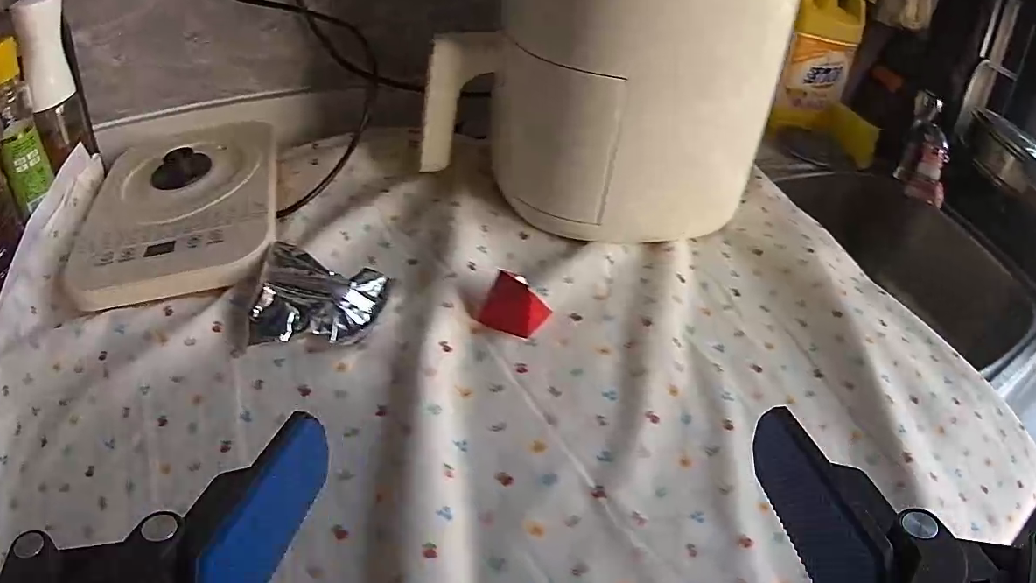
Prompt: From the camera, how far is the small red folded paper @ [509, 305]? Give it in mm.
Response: 312 mm

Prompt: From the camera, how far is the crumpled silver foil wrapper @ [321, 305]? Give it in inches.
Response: 11.4 in

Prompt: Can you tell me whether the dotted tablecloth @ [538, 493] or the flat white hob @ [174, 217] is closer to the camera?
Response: the dotted tablecloth

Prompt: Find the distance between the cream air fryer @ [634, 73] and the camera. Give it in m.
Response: 0.311 m

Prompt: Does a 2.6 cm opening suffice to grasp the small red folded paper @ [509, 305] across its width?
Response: no

